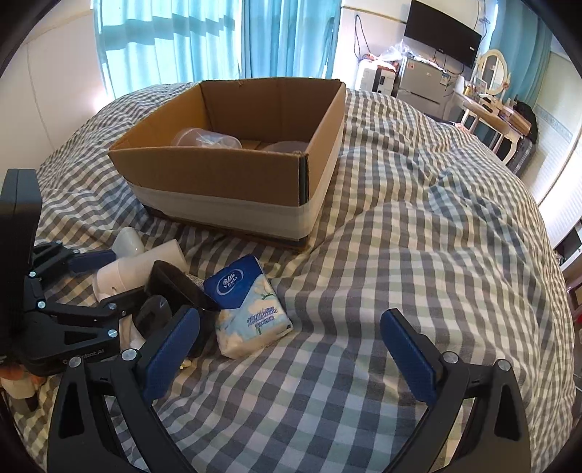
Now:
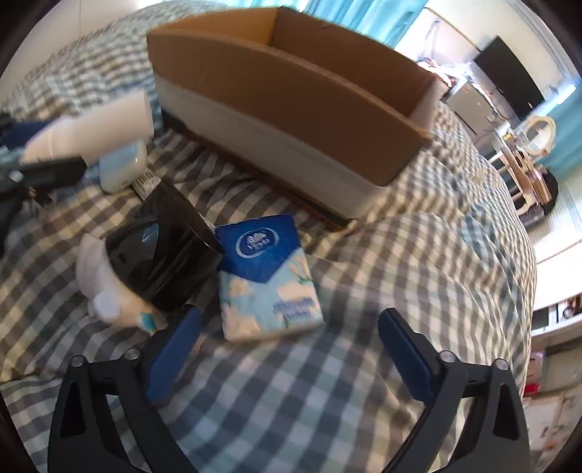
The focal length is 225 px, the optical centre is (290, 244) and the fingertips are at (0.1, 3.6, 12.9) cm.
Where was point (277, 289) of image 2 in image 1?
[247, 308]
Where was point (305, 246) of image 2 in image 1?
[274, 273]
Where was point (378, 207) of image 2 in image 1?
[335, 218]
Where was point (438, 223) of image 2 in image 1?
[394, 208]
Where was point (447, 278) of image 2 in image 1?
[411, 252]
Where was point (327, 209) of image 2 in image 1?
[282, 238]
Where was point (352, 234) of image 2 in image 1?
[314, 249]
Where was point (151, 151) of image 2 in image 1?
[146, 240]
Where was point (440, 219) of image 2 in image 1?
[399, 203]
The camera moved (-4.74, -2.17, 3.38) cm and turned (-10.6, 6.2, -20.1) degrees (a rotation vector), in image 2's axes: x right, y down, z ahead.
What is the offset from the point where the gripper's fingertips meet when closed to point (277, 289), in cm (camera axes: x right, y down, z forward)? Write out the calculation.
In image 1: (247, 308)
Lens distortion: small
Corrected for the turn = (247, 308) rotated by (10.6, -6.2, 20.1) degrees = (211, 244)
Disparity in x = 211 - 277 = -66 px
Pixels from centre = 211 - 290 = -79 px
Depth = (focal length × move right - pixels from centre × move ahead) / disparity = (225 × (-4.74) - (-79) × 3.38) / (-66) = (-1066.5 - (-267.02)) / (-66) = -799.48 / (-66) = 12.1 cm
Right of the camera = (x - centre x) × depth / focal length = (277 - 290) × 12.1 / 225 = -0.7 cm
Down from the camera = (y - centre y) × depth / focal length = (289 - 244) × 12.1 / 225 = 2.4 cm
Offset = (right, down, depth) - fingertips = (-0.7, 2.4, 12.1) - (0.1, 3.6, 12.9) = (-0.8, -1.2, -0.8) cm
Between the fingers? maybe
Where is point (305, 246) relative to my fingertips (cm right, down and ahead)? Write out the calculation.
In image 1: (274, 273)
Lens distortion: small
Corrected for the turn = (274, 273) rotated by (10.6, -6.2, 20.1) degrees = (248, 221)
Disparity in x = 248 - 305 = -57 px
Pixels from centre = 248 - 290 = -42 px
Depth = (focal length × move right - pixels from centre × move ahead) / disparity = (225 × (-4.74) - (-42) × 3.38) / (-57) = (-1066.5 - (-141.96)) / (-57) = -924.54 / (-57) = 16.2 cm
Right of the camera = (x - centre x) × depth / focal length = (305 - 290) × 16.2 / 225 = 1.1 cm
Down from the camera = (y - centre y) × depth / focal length = (246 - 244) × 16.2 / 225 = 0.1 cm
Offset = (right, down, depth) - fingertips = (1.1, 0.1, 16.2) - (0.1, 3.6, 12.9) = (1.0, -3.5, 3.3) cm
Between the fingers? no
